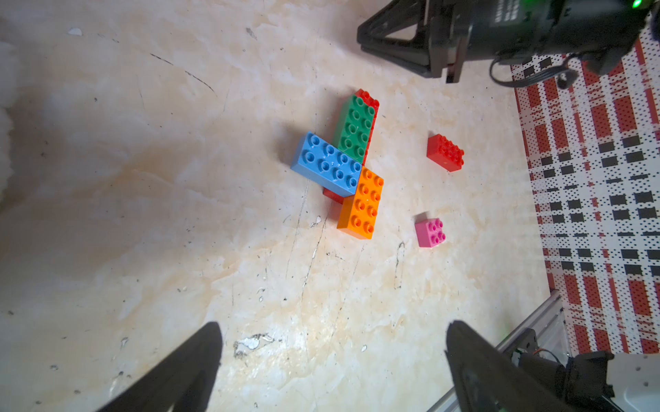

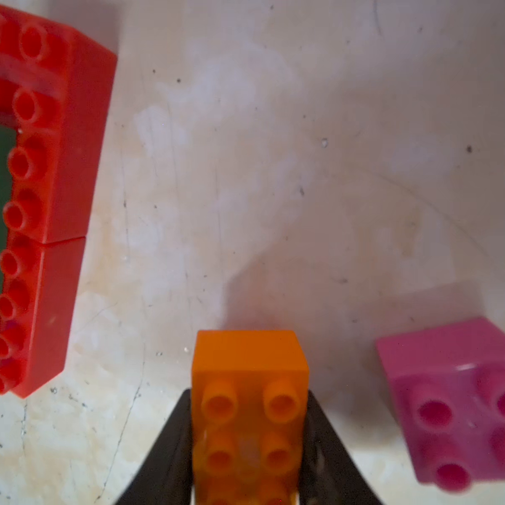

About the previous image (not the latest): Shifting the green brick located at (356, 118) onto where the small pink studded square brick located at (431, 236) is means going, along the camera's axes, 10.8 centimetres right, 12.4 centimetres down and 7.1 centimetres forward.
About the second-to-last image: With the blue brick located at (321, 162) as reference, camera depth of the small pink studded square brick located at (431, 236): farther.
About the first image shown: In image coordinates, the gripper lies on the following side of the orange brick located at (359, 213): left.
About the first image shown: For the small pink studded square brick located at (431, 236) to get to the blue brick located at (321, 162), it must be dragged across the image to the left.
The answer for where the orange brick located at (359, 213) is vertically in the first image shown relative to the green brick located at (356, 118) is down.
